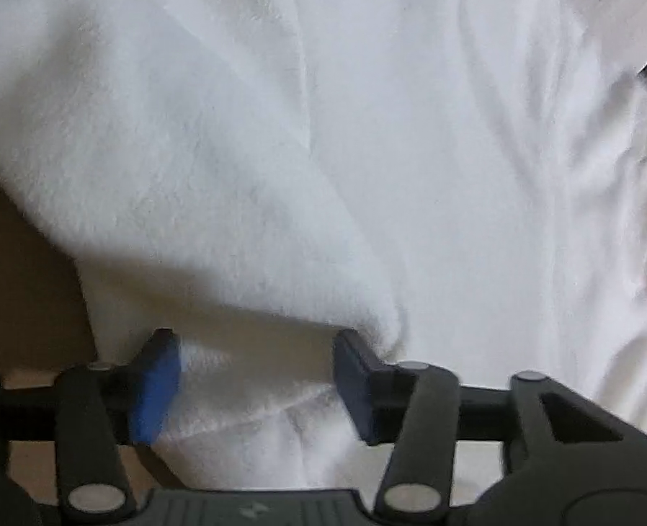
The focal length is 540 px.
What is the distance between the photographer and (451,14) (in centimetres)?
30.6

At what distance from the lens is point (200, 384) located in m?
0.149

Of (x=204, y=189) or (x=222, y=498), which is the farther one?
(x=204, y=189)

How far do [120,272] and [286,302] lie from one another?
0.047 meters

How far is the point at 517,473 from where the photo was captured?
6.9cm

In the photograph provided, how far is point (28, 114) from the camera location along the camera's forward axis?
12.5 cm

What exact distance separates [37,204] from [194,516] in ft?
0.333

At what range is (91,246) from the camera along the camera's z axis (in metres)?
0.134

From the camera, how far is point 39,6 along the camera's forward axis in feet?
0.423

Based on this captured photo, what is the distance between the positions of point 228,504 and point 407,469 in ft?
0.084

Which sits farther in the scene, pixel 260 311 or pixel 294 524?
pixel 260 311

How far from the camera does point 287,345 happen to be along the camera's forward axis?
6.05 inches

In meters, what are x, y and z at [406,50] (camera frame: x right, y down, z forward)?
(0.047, -0.113, 0.271)

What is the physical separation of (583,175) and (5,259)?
0.398 m

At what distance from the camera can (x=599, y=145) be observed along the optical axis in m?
0.403

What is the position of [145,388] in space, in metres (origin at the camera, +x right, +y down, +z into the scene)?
(-0.035, 0.025, 0.100)

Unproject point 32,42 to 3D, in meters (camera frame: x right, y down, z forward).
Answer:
(-0.081, -0.063, 0.127)

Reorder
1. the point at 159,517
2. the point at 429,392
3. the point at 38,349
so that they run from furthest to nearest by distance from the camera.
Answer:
the point at 38,349
the point at 429,392
the point at 159,517

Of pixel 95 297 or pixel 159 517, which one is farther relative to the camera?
pixel 95 297

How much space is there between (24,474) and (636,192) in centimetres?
48.7

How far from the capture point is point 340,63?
23.5 centimetres

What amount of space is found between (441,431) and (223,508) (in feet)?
0.122

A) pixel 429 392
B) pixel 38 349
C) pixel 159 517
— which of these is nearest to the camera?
pixel 159 517
